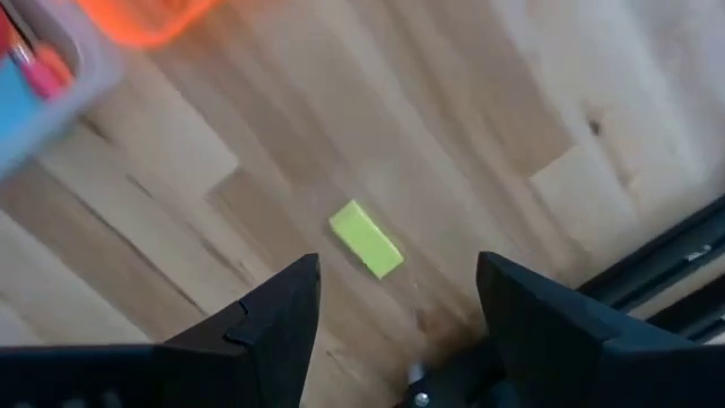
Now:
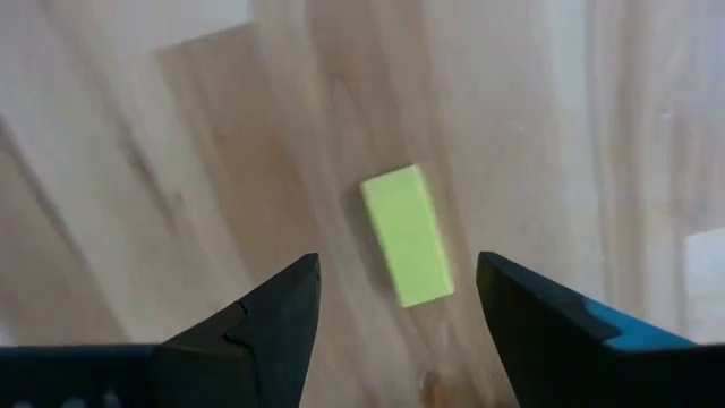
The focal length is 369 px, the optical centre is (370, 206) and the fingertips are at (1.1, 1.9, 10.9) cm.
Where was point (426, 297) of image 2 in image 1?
[390, 267]
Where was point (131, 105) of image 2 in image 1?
[201, 224]
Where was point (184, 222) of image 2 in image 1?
[247, 274]
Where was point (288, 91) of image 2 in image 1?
[272, 190]
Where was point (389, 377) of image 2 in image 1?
[395, 322]
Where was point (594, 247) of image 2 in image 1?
[475, 203]
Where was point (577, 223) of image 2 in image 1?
[458, 194]
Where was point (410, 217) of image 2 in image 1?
[361, 228]
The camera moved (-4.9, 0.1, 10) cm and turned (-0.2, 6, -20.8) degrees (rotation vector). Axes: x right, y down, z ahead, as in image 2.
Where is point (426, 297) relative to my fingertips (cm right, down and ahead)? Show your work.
Match in image 1: (390, 267)
Lens distortion: small
With the camera's turn undone = (390, 267) rotated by (0.2, -6, 20.8) degrees = (329, 262)
Disparity in x = 329 − 426 = -97 px
Pixels from centre = 329 − 370 = -41 px
Depth = (focal length × move right − pixels from centre × move ahead) ÷ disparity = (369 × (-4.9) − (-41) × 10) ÷ (-97) = (-1808.1 − (-410)) ÷ (-97) = -1398.1 ÷ (-97) = 14.4 cm
Right of the camera = (x − centre x) × depth ÷ focal length = (426 − 370) × 14.4 ÷ 369 = 2.2 cm
Down from the camera = (y − centre y) × depth ÷ focal length = (297 − 206) × 14.4 ÷ 369 = 3.6 cm
Offset = (right, down, depth) − fingertips = (2.2, 3.6, 14.4) − (1.1, 1.9, 10.9) = (1.1, 1.7, 3.5) cm
Would closing now pinch that exact spot? no
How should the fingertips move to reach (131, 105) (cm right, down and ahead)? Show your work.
Match in image 1: (201, 224)
Lens distortion: small
With the camera's turn undone = (201, 224) rotated by (0.2, -6, 20.8) degrees = (158, 152)
Disparity in y = 152 − 105 = 47 px
Pixels from centre = 152 − 206 = -54 px
Depth = (focal length × move down − pixels from centre × move ahead) ÷ disparity = (369 × 0.1 − (-54) × 10) ÷ 47 = (36.9 − (-540)) ÷ 47 = 576.9 ÷ 47 = 12.3 cm
Right of the camera = (x − centre x) × depth ÷ focal length = (131 − 370) × 12.3 ÷ 369 = -8.0 cm
Down from the camera = (y − centre y) × depth ÷ focal length = (105 − 206) × 12.3 ÷ 369 = -3.4 cm
Offset = (right, down, depth) − fingertips = (-8.0, -3.4, 12.3) − (1.1, 1.9, 10.9) = (-9.1, -5.3, 1.4) cm
Would closing now pinch that exact spot? no
